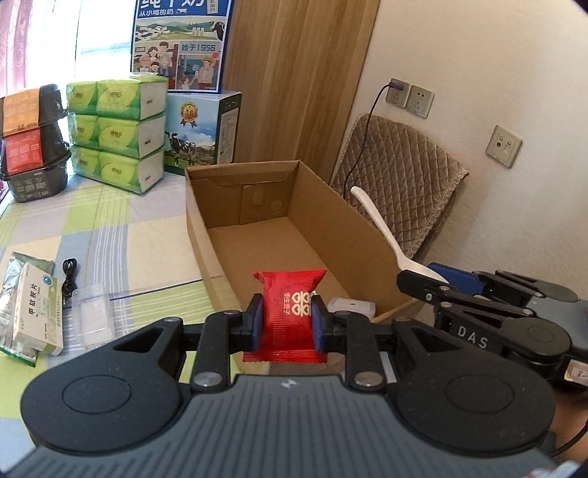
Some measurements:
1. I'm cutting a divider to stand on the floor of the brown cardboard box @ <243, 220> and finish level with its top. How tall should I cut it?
13.0cm.
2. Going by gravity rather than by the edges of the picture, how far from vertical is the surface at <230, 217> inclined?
1 deg.
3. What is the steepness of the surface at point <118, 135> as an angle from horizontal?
87 deg.
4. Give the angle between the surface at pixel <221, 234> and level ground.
2 deg.
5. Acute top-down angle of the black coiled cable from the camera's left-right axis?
58 deg.
